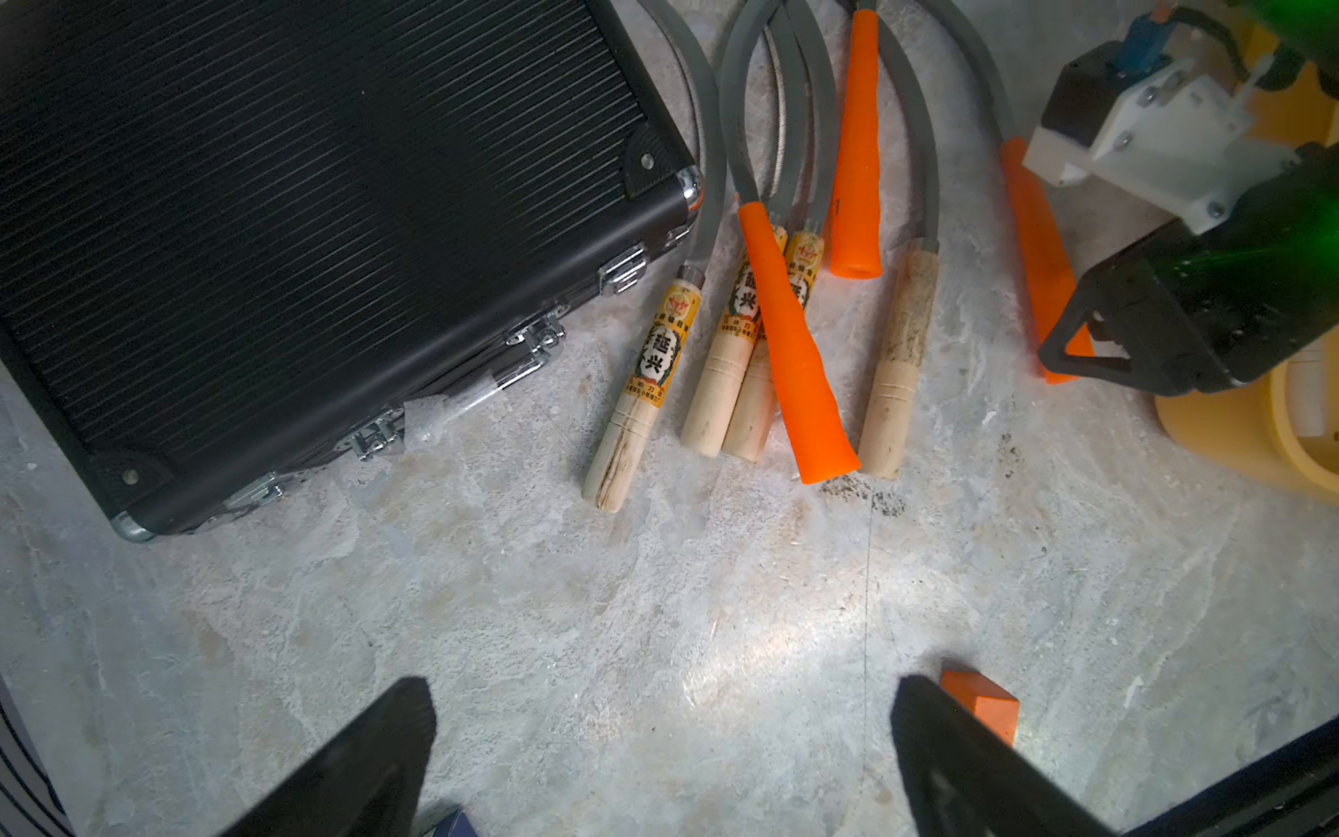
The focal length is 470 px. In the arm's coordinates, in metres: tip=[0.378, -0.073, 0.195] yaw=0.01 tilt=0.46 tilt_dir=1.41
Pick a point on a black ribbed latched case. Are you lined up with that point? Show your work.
Black ribbed latched case: pixel (309, 193)
Going straight down, the gripper lands at: (635, 512)
Error right in the picture ≈ -0.142 m
Error up in the picture ≈ 0.143 m
Picture right, in the arm's axes = (cos(yaw), sin(yaw)) = (cos(0.01), sin(0.01)) = (1.000, 0.010)
Picture up, in the arm's axes = (-sin(yaw), cos(yaw)) = (-0.010, 1.000)
Move = error right × picture right + error up × picture up = -0.142 × (1.000, 0.010) + 0.143 × (-0.010, 1.000) = (-0.143, 0.142) m
Target = tip + move = (0.378, -0.073) + (-0.143, 0.142) = (0.235, 0.069) m
Distance to move = √((-0.143)² + 0.142²) = 0.202 m
Lined up (within 0.02 m)? 0.202 ≥ 0.02, so no
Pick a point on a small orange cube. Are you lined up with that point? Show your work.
Small orange cube: pixel (973, 690)
Going straight down, the gripper lands at: (635, 512)
Error right in the picture ≈ 0.203 m
Error up in the picture ≈ -0.101 m
Picture right, in the arm's axes = (cos(yaw), sin(yaw)) = (cos(0.01), sin(0.01)) = (1.000, 0.010)
Picture up, in the arm's axes = (-sin(yaw), cos(yaw)) = (-0.010, 1.000)
Move = error right × picture right + error up × picture up = 0.203 × (1.000, 0.010) + (-0.101) × (-0.010, 1.000) = (0.204, -0.099) m
Target = tip + move = (0.378, -0.073) + (0.204, -0.099) = (0.582, -0.172) m
Distance to move = √(0.204² + (-0.099)²) = 0.227 m
Lined up (within 0.02 m)? 0.227 ≥ 0.02, so no
